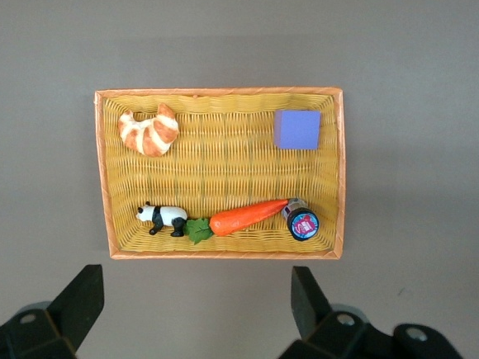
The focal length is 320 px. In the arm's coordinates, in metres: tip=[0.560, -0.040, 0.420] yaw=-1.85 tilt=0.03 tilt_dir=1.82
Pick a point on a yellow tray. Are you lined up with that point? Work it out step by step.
Yellow tray: at (223, 164)
Spot straight below the gripper: (217, 175)
Error right in the image ≈ 0.010 m
Error up in the image ≈ 0.020 m
Image right, in the arm's axes = (cos(yaw), sin(yaw)) = (cos(-1.85), sin(-1.85)) = (-0.276, -0.961)
Image up, in the arm's axes = (-sin(yaw), cos(yaw)) = (0.961, -0.276)
Move = error right × image right + error up × image up = 0.010 × (-0.276, -0.961) + 0.020 × (0.961, -0.276) = (0.016, -0.015) m
Goal = tip + move = (0.560, -0.040) + (0.016, -0.015) = (0.576, -0.055) m
Distance to move = √(0.016² + (-0.015)²) = 0.022 m
Lined up (within 0.02 m)? 0.022 ≥ 0.02, so no
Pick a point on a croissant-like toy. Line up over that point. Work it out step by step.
Croissant-like toy: at (151, 136)
Spot straight below the gripper: (217, 175)
Error right in the image ≈ -0.106 m
Error up in the image ≈ 0.073 m
Image right, in the arm's axes = (cos(yaw), sin(yaw)) = (cos(-1.85), sin(-1.85)) = (-0.276, -0.961)
Image up, in the arm's axes = (-sin(yaw), cos(yaw)) = (0.961, -0.276)
Move = error right × image right + error up × image up = -0.106 × (-0.276, -0.961) + 0.073 × (0.961, -0.276) = (0.099, 0.082) m
Goal = tip + move = (0.560, -0.040) + (0.099, 0.082) = (0.659, 0.042) m
Distance to move = √(0.099² + 0.082²) = 0.129 m
Already lined up (within 0.02 m)? 0.129 ≥ 0.02, so no
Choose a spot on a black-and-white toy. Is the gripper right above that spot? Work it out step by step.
Black-and-white toy: at (171, 216)
Spot straight below the gripper: (217, 175)
Error right in the image ≈ -0.083 m
Error up in the image ≈ -0.067 m
Image right, in the arm's axes = (cos(yaw), sin(yaw)) = (cos(-1.85), sin(-1.85)) = (-0.276, -0.961)
Image up, in the arm's axes = (-sin(yaw), cos(yaw)) = (0.961, -0.276)
Move = error right × image right + error up × image up = -0.083 × (-0.276, -0.961) + (-0.067) × (0.961, -0.276) = (-0.041, 0.098) m
Goal = tip + move = (0.560, -0.040) + (-0.041, 0.098) = (0.519, 0.058) m
Distance to move = √((-0.041)² + 0.098²) = 0.106 m
Lined up (within 0.02 m)? 0.106 ≥ 0.02, so no
